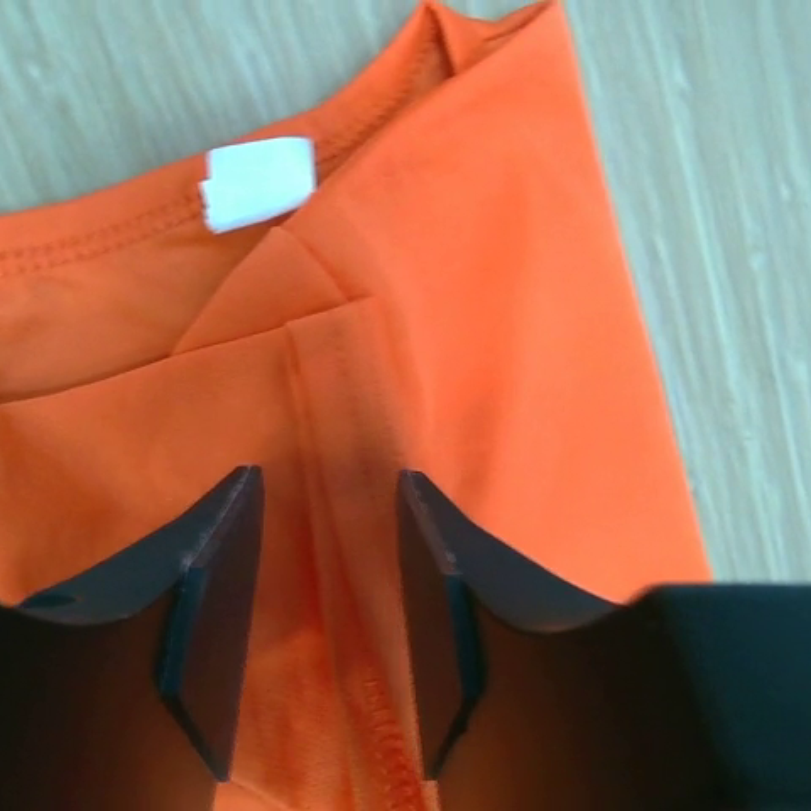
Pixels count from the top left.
the white tag longest dimension ... 0.03 metres
